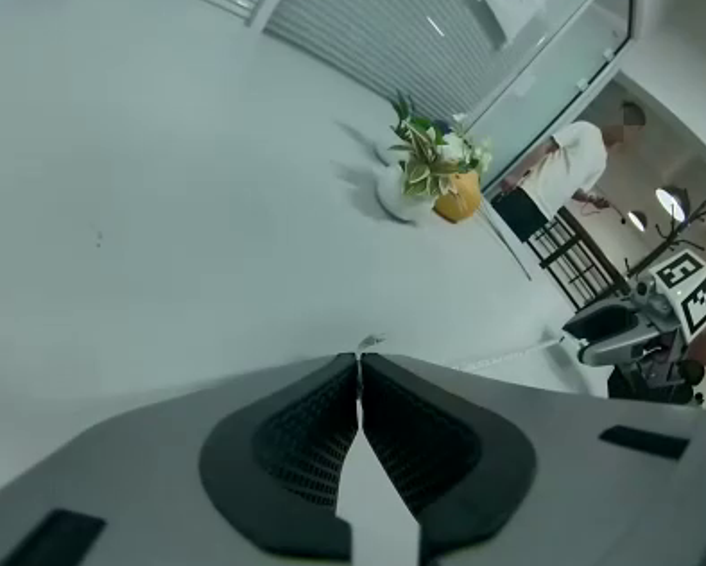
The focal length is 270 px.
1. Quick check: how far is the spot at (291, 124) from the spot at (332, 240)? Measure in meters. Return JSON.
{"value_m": 0.166}
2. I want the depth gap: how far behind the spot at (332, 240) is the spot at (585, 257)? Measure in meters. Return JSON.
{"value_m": 1.849}
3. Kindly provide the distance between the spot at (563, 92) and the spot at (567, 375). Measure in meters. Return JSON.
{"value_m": 2.035}
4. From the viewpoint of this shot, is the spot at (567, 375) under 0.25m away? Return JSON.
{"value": false}
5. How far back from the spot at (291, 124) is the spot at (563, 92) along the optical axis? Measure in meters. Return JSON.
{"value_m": 1.001}
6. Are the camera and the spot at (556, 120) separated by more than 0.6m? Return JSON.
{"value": true}
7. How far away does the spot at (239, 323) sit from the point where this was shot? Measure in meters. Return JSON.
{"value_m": 0.118}
